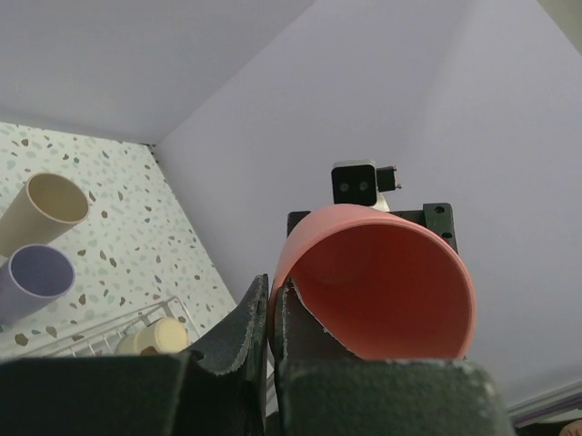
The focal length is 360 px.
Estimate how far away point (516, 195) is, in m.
0.738
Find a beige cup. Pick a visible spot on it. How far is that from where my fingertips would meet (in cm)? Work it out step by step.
Where the fingertips would meet: pixel (277, 279), depth ≈ 14.8 cm
Beige cup: pixel (49, 204), depth ≈ 53.7 cm
Ahead = object depth - fingertip depth = 53.7 - 14.8 = 38.9 cm
Right of the fingertips ≈ -37.1 cm
Down from the fingertips ≈ -4.9 cm
Distance = √(ahead² + right² + down²) = √(38.9² + (-37.1)² + (-4.9)²) = 54.0 cm
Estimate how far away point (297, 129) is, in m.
0.903
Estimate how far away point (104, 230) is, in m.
0.704
